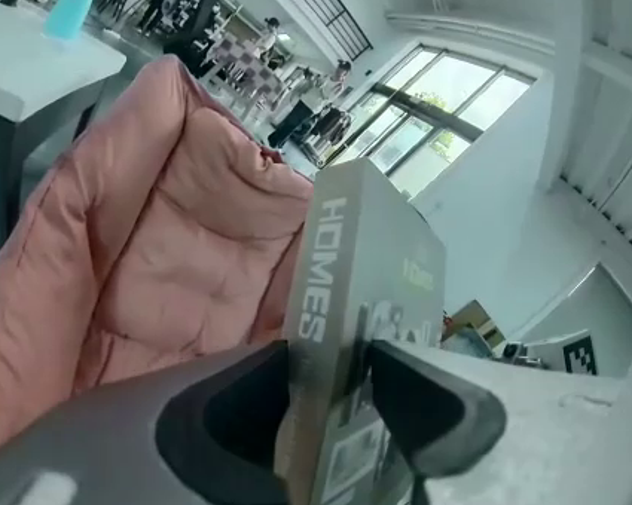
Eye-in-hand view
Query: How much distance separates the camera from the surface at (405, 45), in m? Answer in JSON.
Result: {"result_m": 3.80}
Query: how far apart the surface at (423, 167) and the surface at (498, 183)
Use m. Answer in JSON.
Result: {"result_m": 1.37}
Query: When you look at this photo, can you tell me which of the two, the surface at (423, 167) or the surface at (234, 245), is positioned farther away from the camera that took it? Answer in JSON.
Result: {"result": "surface at (423, 167)"}
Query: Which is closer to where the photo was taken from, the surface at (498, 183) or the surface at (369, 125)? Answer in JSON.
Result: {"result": "surface at (498, 183)"}
